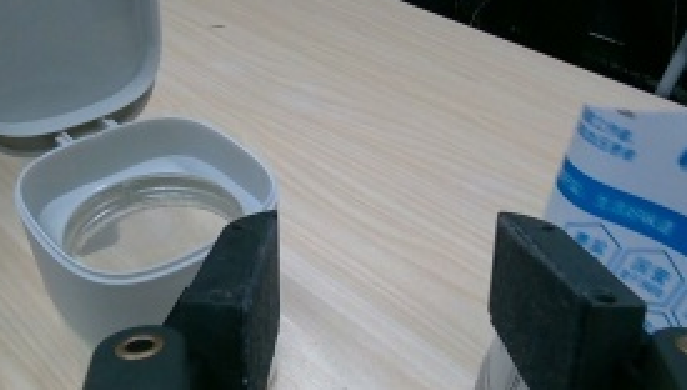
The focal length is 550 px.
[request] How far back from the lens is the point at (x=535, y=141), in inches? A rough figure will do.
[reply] Looks like 17 inches.
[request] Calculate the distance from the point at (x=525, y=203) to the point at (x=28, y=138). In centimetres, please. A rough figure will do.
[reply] roughly 29 centimetres
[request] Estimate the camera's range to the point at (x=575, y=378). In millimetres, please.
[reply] 72 millimetres, roughly.
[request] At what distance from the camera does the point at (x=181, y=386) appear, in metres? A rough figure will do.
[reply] Approximately 0.06 metres.
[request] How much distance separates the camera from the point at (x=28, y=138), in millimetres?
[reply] It's about 187 millimetres away.
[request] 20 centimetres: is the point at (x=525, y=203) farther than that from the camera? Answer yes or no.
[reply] Yes.
